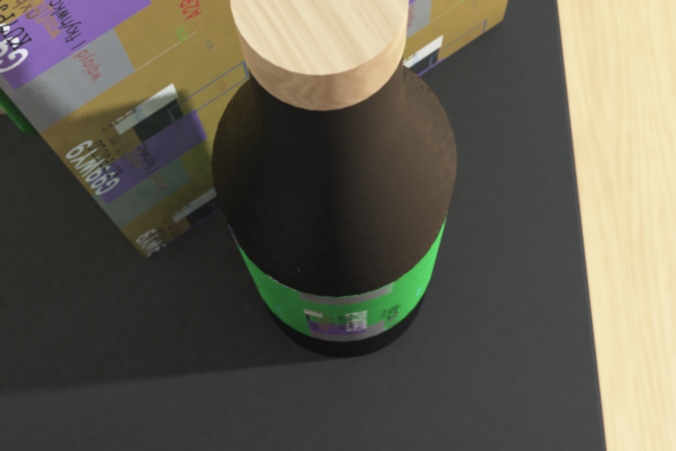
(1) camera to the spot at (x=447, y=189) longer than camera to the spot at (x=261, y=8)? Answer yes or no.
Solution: yes
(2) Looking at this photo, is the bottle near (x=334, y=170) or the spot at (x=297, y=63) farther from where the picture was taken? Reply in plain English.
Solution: Looks like the bottle near (x=334, y=170).
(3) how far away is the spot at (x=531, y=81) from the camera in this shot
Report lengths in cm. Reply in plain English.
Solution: Its depth is about 43.5 centimeters.
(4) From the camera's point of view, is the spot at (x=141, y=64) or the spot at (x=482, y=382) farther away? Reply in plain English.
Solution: The spot at (x=482, y=382), I'd say.
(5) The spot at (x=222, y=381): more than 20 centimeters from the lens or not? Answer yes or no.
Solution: yes
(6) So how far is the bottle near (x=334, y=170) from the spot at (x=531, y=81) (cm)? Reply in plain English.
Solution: The distance is about 21.2 centimeters.
